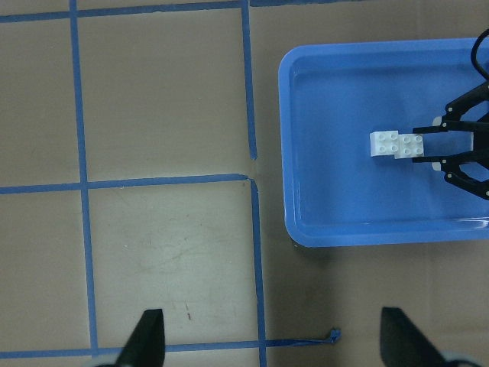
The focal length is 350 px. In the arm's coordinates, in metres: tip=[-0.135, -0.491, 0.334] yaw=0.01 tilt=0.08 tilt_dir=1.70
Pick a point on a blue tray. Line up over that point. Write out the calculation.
Blue tray: pixel (348, 198)
Spot straight below the gripper: (258, 219)
Gap right in the picture: about 0.127 m
Gap up in the picture: about 0.029 m
Picture right, in the arm's axes = (cos(yaw), sin(yaw)) = (cos(0.01), sin(0.01)) = (1.000, 0.010)
Picture up, in the arm's axes = (-sin(yaw), cos(yaw)) = (-0.010, 1.000)
Move = gap right * picture right + gap up * picture up = 0.127 * (1.000, 0.010) + 0.029 * (-0.010, 1.000) = (0.127, 0.030) m
Goal = tip + move = (-0.135, -0.491) + (0.127, 0.030) = (-0.008, -0.461) m
Length of the move = sqrt(0.127^2 + 0.030^2) = 0.130 m
Lined up before moving (within 0.02 m)? 0.130 >= 0.02, so no
